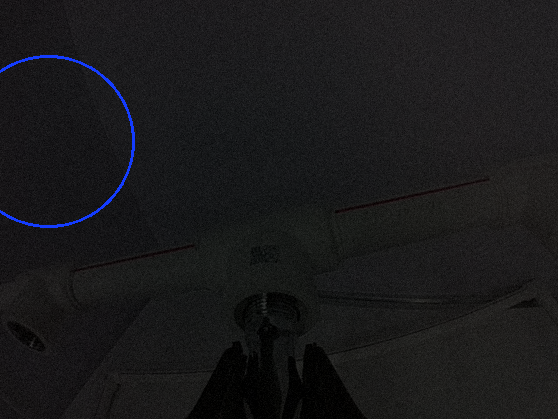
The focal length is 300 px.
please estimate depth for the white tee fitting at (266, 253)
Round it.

0.11 m

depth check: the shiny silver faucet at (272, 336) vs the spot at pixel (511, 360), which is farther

the spot at pixel (511, 360)

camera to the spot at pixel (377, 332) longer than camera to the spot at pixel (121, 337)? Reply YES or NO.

NO

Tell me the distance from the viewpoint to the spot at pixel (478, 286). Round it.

0.48 m

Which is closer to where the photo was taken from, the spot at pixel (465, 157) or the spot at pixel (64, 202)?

the spot at pixel (465, 157)

